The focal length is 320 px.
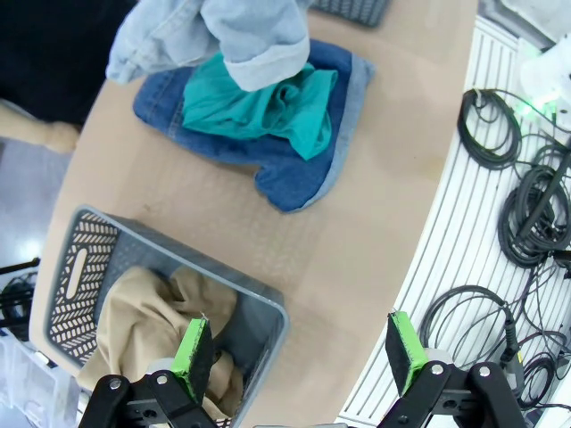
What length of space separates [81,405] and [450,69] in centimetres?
214.8

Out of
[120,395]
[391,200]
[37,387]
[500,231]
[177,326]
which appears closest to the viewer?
[120,395]

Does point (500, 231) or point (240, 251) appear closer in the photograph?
point (240, 251)

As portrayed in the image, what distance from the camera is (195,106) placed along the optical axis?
1.359ft

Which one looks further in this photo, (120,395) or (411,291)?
(411,291)

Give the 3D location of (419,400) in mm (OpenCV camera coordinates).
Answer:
(38, 52, 75)

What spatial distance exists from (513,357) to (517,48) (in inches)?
29.74

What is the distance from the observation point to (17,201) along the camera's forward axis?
4.505ft

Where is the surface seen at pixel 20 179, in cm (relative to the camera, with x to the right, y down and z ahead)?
(-148.4, -20.1, 137.8)

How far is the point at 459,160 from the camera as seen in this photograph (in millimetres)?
605

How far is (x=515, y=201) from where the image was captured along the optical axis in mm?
578

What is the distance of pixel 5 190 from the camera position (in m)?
1.38

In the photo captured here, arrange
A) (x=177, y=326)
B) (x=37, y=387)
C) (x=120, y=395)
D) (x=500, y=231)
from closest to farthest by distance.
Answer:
(x=120, y=395)
(x=177, y=326)
(x=500, y=231)
(x=37, y=387)

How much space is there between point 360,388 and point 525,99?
29.91 inches

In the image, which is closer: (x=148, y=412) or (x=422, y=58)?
(x=148, y=412)

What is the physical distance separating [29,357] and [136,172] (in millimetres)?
1521

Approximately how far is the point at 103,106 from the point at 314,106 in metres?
0.37

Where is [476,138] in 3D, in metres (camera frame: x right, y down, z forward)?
(0.413, -0.165, 0.600)

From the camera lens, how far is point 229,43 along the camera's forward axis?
0.16 meters

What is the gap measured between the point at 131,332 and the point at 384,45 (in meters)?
0.56

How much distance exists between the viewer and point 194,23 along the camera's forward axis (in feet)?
0.55

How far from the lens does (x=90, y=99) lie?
588 mm

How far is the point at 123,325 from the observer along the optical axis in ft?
1.09
